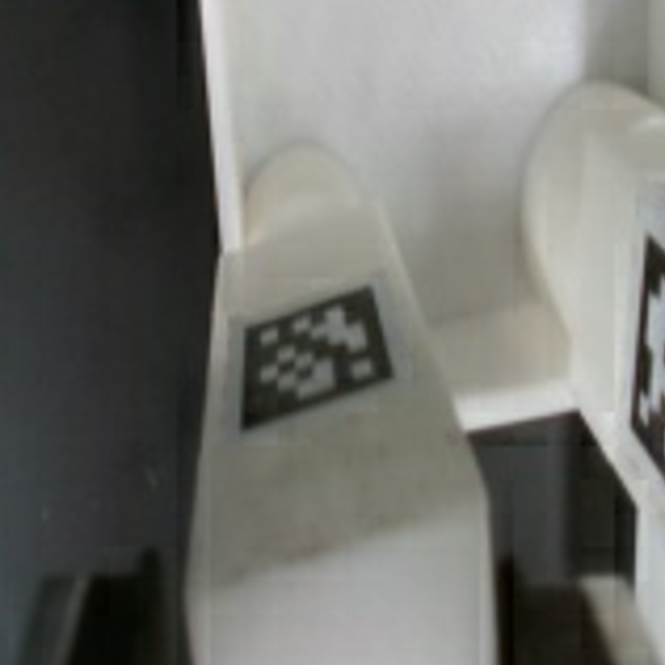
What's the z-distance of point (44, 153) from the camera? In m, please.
0.149 meters.

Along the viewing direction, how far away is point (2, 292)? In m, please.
0.154 meters.

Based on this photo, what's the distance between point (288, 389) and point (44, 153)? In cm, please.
8.9 centimeters.

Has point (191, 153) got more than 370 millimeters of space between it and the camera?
No.

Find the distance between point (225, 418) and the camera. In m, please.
0.087 meters.

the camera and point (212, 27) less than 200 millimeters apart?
Yes.

